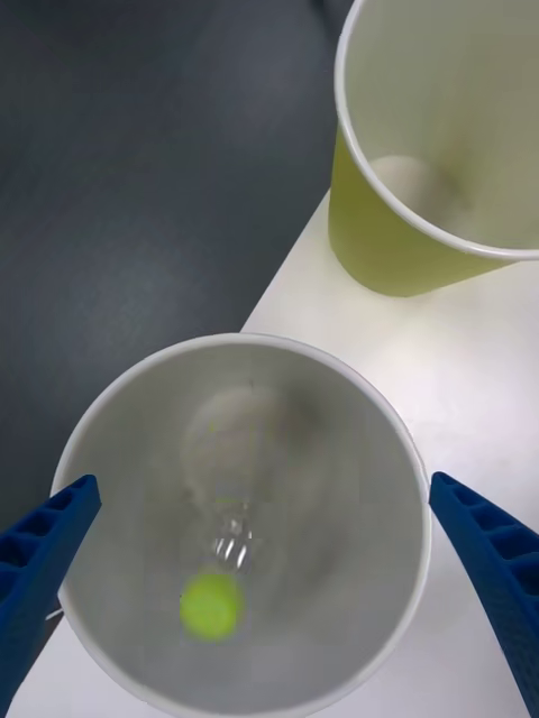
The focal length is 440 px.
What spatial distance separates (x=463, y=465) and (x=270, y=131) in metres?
0.42

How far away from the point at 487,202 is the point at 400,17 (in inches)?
8.21

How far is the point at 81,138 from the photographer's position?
514 millimetres

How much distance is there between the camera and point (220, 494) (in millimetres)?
409

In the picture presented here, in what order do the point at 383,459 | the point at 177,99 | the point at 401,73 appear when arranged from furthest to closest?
the point at 177,99
the point at 401,73
the point at 383,459

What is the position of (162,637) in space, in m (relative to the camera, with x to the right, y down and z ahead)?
(-0.064, 0.168, 0.266)

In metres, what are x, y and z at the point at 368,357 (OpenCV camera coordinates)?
(0.108, -0.004, 0.472)

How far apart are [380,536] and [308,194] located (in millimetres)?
363

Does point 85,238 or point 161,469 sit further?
point 85,238

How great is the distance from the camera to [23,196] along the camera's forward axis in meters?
0.52

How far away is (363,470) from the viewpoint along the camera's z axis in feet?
1.05

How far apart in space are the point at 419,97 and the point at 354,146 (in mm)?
192

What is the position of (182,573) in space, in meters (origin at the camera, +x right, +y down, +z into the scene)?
(-0.065, 0.162, 0.335)

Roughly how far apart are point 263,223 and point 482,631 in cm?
48.9

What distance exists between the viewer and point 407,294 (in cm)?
45.2

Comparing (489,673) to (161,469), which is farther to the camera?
(489,673)

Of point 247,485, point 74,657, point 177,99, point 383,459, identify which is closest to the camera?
point 383,459

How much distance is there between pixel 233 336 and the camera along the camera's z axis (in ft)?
0.79

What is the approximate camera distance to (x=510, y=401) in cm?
46.9

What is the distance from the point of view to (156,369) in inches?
9.77

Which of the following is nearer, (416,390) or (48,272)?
(416,390)

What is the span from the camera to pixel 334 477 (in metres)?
0.37

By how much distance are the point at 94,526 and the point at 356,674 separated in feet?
0.56
